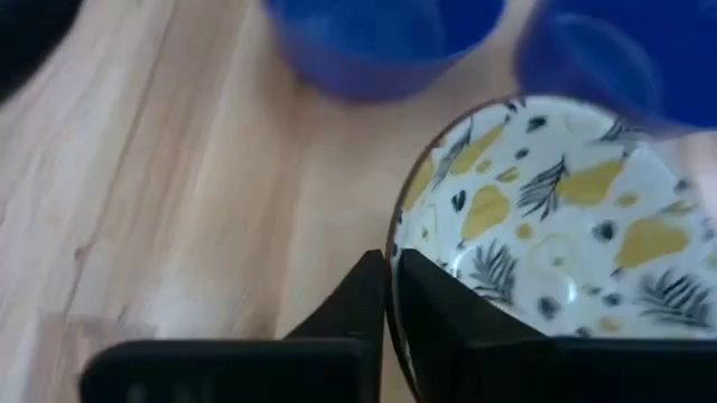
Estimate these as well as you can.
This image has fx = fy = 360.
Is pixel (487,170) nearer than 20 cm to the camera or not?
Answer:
Yes
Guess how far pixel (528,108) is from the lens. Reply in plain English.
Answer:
Pixel (528,108) appears at a camera distance of 11.9 cm.
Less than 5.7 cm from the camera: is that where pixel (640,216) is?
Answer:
No
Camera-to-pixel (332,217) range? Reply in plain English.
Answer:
Along the camera's viewing axis, pixel (332,217) is 16.3 cm out.
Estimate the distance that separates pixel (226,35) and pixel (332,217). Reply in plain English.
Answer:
The distance of pixel (226,35) from pixel (332,217) is about 10.9 cm.
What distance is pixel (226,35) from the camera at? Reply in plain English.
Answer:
The scene depth at pixel (226,35) is 18.3 cm.
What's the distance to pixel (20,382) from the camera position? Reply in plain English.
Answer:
From the look of it, pixel (20,382) is 12.3 cm from the camera.
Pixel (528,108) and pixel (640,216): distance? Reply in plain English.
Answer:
The 3D distance between pixel (528,108) and pixel (640,216) comes to 6.0 cm.
